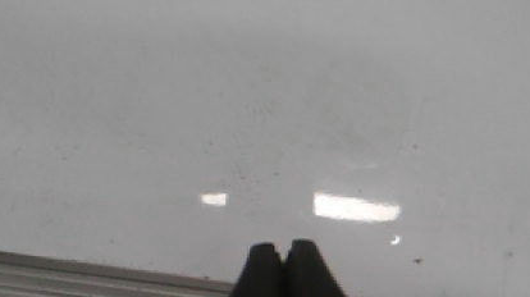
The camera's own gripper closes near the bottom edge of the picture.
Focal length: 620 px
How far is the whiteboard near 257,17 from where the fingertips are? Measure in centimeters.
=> Approximately 7.4 centimeters.
